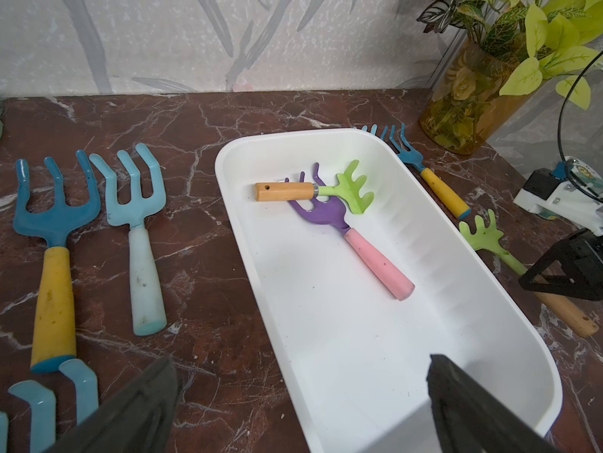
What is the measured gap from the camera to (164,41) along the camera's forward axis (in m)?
0.40

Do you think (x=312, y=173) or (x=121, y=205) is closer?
(x=121, y=205)

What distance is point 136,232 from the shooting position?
0.26m

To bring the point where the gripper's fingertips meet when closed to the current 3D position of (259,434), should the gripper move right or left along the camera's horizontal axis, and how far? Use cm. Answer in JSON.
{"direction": "left", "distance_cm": 3.6}

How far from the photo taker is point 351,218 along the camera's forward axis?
1.206 feet

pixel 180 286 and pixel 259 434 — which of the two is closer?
pixel 259 434

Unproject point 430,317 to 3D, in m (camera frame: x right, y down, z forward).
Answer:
(0.158, 0.104, 0.312)

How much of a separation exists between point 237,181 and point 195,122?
0.524 ft

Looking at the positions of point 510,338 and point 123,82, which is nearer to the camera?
point 510,338

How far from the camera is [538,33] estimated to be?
351mm

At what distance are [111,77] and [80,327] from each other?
1.215 feet

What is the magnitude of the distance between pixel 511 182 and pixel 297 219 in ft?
1.67

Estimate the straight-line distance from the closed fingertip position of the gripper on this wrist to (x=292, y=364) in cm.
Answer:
16.7

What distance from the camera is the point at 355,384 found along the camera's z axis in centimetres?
25.0

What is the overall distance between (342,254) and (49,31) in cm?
47.9

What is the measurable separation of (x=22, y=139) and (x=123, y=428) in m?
0.41

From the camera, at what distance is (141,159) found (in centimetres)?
33.4

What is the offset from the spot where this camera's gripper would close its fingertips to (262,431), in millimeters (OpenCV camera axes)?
(-33, 111, 118)

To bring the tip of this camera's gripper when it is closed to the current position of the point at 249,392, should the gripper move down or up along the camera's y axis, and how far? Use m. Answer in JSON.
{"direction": "down", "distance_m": 0.089}

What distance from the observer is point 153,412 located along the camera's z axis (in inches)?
3.20

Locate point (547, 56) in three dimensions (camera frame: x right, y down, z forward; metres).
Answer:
(0.365, -0.236, 0.375)

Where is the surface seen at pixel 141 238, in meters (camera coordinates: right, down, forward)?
(-0.163, 0.012, 0.259)

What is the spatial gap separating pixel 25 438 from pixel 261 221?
9.88 inches

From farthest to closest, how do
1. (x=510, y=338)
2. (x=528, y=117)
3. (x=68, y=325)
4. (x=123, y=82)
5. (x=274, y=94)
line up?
(x=528, y=117) > (x=274, y=94) > (x=123, y=82) > (x=510, y=338) > (x=68, y=325)

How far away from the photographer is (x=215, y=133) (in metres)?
0.40

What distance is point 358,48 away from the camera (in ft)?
1.86

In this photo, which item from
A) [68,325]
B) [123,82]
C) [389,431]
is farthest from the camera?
[123,82]
